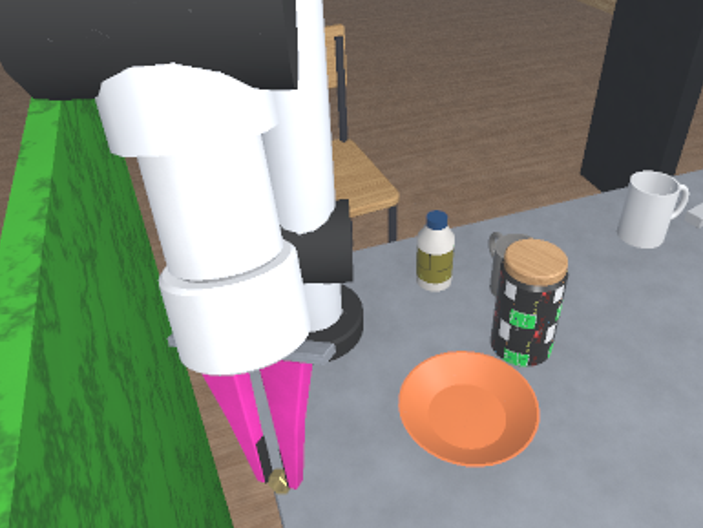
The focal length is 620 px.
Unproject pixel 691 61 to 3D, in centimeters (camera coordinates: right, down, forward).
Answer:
(113.2, -67.4, 196.8)

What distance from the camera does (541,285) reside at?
0.70m

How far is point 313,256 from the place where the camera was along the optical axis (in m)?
0.71

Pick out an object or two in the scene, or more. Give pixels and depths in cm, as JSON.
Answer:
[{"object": "jar", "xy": [528, 302], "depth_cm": 71.1}, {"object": "bottle", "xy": [435, 253], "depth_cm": 85.7}, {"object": "plate", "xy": [468, 408], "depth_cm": 73.8}, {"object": "mug", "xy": [650, 209], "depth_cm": 91.2}]

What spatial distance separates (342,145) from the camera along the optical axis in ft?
6.77

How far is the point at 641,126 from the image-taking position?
2.27 m

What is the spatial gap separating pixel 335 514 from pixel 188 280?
43.6 centimetres

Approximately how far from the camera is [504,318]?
75.0cm

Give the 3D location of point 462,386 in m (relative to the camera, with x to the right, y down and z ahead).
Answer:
(0.138, 0.150, 0.763)

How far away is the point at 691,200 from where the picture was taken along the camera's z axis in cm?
105.5

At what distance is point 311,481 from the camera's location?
26.81 inches

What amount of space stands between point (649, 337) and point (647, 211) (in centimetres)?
21.2

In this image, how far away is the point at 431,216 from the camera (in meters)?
0.85
